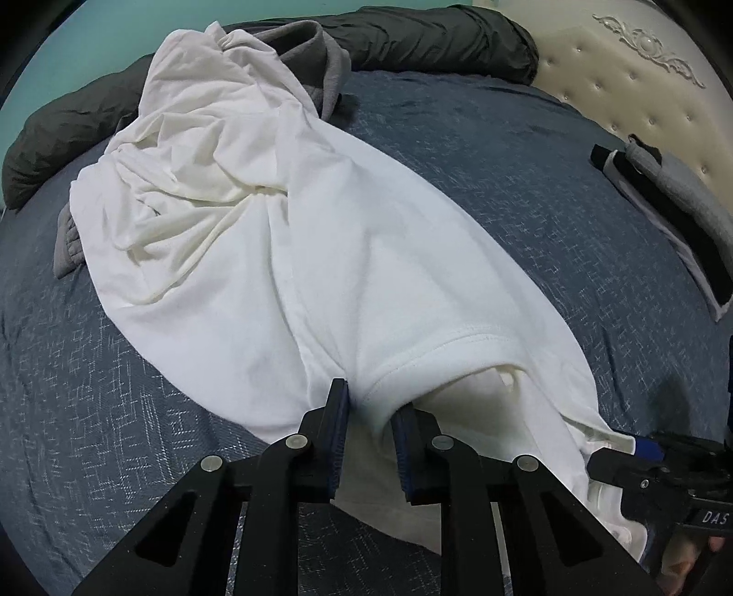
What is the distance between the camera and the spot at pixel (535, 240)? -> 20.9 centimetres
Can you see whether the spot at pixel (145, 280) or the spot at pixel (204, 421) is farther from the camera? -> The spot at pixel (145, 280)
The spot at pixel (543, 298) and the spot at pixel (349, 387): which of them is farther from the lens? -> The spot at pixel (543, 298)
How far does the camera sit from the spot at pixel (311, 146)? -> 15.6 centimetres
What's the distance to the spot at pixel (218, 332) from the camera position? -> 13.3 centimetres
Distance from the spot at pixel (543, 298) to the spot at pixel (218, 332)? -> 19.1 centimetres
